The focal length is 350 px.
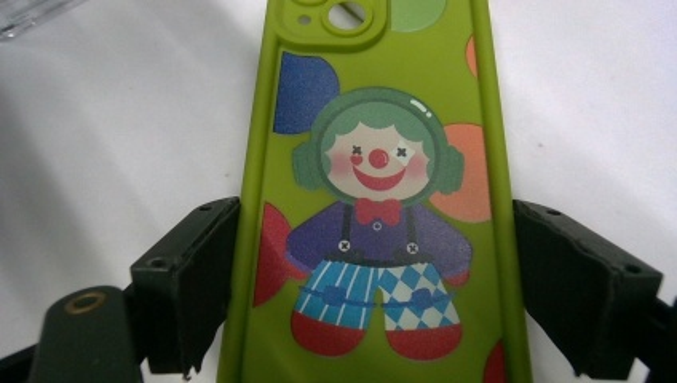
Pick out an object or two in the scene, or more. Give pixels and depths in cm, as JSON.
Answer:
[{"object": "green phone case", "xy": [376, 198], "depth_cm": 8.6}]

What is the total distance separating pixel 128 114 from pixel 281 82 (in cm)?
6.0

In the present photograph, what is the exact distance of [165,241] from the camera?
0.07 m

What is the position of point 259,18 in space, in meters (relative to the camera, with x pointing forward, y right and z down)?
(0.131, -0.030, -0.066)

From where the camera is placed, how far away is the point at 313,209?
0.09 m

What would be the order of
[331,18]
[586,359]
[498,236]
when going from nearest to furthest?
1. [586,359]
2. [498,236]
3. [331,18]

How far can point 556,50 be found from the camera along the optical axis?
12.6cm

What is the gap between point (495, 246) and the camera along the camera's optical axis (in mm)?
82

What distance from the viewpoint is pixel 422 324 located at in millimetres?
77

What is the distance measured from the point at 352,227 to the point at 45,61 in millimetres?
131

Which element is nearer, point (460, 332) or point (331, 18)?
point (460, 332)

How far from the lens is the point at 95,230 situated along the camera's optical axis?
0.10 metres

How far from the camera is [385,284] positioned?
7.9cm

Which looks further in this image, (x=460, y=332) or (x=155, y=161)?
(x=155, y=161)

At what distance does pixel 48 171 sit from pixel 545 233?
145 mm

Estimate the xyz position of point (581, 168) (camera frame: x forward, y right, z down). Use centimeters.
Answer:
(11.0, 7.8, -0.8)

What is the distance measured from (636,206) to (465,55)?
0.07 metres

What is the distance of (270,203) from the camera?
8.6cm
